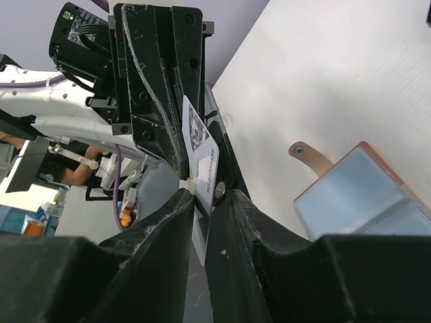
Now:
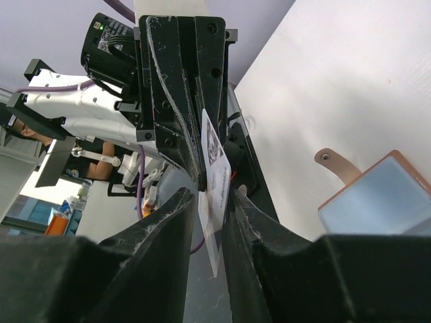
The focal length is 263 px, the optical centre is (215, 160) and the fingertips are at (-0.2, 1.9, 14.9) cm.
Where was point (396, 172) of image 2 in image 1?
[365, 162]
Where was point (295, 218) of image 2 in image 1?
[272, 212]
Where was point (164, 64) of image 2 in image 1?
[141, 54]
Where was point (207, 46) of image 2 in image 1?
[185, 36]
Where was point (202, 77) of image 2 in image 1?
[180, 66]
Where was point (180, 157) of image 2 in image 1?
[159, 149]
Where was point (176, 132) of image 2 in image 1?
[155, 123]
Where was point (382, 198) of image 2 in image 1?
[352, 188]
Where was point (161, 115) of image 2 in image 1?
[138, 107]
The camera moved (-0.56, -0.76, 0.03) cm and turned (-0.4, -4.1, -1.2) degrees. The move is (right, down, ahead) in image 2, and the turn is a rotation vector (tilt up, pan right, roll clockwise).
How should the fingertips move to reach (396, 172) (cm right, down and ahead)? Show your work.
In image 1: (365, 162)
Lens distortion: small
Without the rotation = (365, 162) rotated by (0.4, 4.1, 1.2) degrees = (391, 164)
Parallax in y = 164 - 172 = -8 px, too small to triangulate
Depth by eye: about 23.3 cm
Right of the camera: about 16.3 cm
Down from the camera: about 1.1 cm
Offset = (right, down, depth) - fingertips = (16.3, 1.1, 23.3) - (-0.2, 1.9, 14.9) = (16.5, -0.8, 8.4) cm
If I closed now, would that point be between the fingertips? no
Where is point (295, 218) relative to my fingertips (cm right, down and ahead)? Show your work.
In image 1: (272, 212)
Lens distortion: small
Without the rotation = (272, 212) rotated by (0.4, 4.1, 1.2) degrees = (291, 212)
Parallax in y = 212 - 218 = -6 px, too small to triangulate
Depth by eye: about 33.7 cm
Right of the camera = (x - centre x) * depth / focal length = (295 - 215) * 33.7 / 263 = 10.3 cm
Down from the camera = (y - centre y) * depth / focal length = (218 - 160) * 33.7 / 263 = 7.4 cm
Offset = (right, down, depth) - fingertips = (10.3, 7.4, 33.7) - (-0.2, 1.9, 14.9) = (10.5, 5.5, 18.8) cm
If I closed now, would that point be between the fingertips? no
